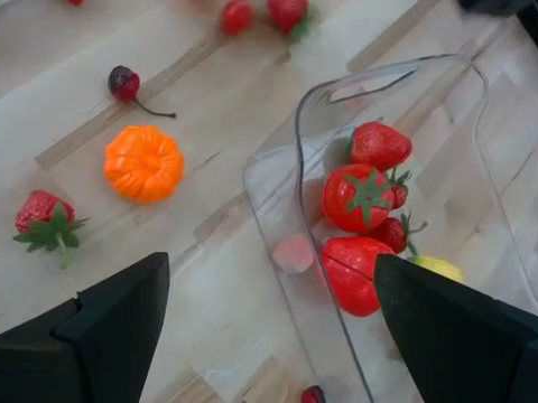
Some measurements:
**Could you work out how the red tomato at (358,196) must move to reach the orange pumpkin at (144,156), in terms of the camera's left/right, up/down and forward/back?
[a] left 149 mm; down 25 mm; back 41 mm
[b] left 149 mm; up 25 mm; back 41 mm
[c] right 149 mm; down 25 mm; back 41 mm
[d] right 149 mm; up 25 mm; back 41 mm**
b

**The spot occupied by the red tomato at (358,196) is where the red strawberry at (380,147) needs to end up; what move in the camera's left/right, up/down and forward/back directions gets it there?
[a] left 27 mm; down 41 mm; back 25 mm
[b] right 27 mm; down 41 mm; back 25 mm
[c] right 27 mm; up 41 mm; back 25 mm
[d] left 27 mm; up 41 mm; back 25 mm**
a

